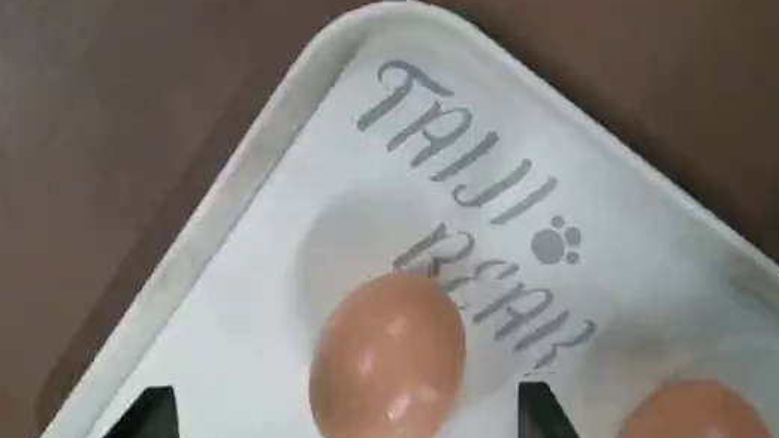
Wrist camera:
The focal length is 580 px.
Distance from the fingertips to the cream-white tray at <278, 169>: 7 cm.
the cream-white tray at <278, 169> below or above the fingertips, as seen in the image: Above.
